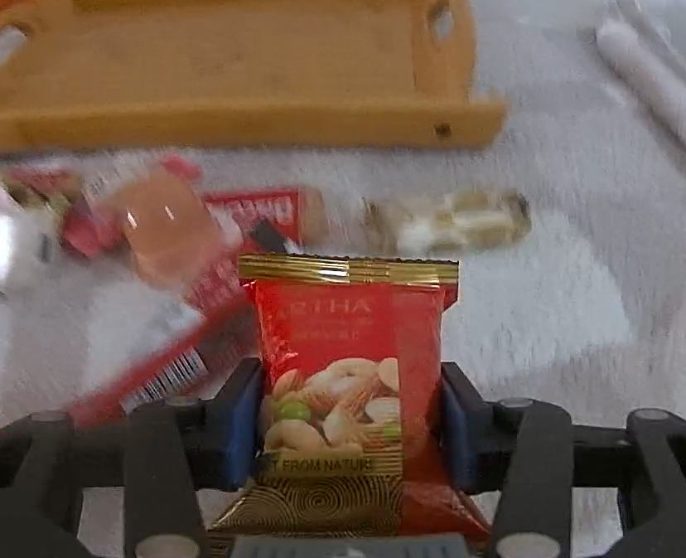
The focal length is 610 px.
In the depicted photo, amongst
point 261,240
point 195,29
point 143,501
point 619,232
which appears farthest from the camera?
point 195,29

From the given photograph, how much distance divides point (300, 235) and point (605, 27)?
306mm

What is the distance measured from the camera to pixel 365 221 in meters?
0.27

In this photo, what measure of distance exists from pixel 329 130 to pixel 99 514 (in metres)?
0.20

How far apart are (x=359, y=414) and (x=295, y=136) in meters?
0.20

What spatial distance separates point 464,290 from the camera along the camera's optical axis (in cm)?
23.4

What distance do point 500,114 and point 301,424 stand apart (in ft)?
0.69

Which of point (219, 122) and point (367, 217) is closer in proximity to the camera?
point (367, 217)

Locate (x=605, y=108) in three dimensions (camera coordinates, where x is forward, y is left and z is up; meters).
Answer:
(0.337, -0.157, 0.100)

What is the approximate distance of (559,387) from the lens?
20.1 cm

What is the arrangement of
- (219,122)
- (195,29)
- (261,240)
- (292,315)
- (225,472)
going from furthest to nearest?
(195,29)
(219,122)
(261,240)
(292,315)
(225,472)

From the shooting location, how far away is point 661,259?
9.50 inches

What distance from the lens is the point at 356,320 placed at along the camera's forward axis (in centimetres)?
13.3

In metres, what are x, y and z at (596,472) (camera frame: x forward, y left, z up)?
(0.088, -0.039, -0.031)

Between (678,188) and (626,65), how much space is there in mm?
128

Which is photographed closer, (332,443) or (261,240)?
(332,443)

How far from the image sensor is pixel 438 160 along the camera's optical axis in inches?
11.63

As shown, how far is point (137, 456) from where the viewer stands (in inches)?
3.11

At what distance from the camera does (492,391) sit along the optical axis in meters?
0.20

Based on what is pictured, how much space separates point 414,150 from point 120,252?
0.490ft

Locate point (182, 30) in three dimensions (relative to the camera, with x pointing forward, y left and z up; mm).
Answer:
(425, 121, 184)

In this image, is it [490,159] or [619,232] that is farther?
[490,159]

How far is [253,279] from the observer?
0.14 m
